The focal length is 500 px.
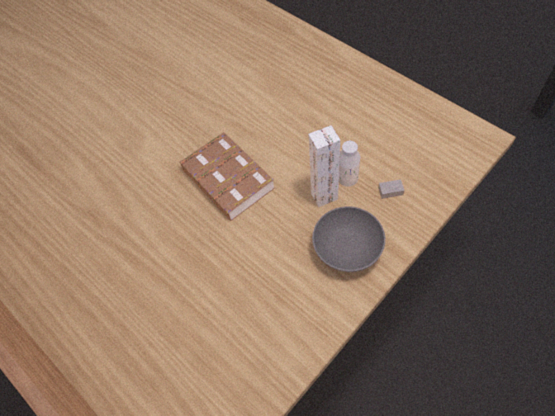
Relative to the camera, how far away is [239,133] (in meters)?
1.17

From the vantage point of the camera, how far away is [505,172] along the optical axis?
2091 millimetres

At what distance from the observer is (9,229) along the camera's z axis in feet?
3.55

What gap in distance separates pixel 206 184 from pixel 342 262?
1.081 feet

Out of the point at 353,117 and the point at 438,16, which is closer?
the point at 353,117

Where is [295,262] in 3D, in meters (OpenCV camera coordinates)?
(0.035, 0.109, 0.987)

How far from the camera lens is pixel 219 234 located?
103.4cm

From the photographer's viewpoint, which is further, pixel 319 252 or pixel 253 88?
pixel 253 88

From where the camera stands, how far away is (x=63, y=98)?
1.27 m

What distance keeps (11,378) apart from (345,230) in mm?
622

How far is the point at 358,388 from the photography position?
170.0cm

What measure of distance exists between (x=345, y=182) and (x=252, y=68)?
424 mm

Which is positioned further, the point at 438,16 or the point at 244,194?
the point at 438,16

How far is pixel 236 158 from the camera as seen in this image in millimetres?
1090

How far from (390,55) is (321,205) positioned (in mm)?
1704

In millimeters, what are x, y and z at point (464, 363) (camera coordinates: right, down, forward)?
(649, 540, 1710)

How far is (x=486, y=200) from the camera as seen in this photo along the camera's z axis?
203.0cm
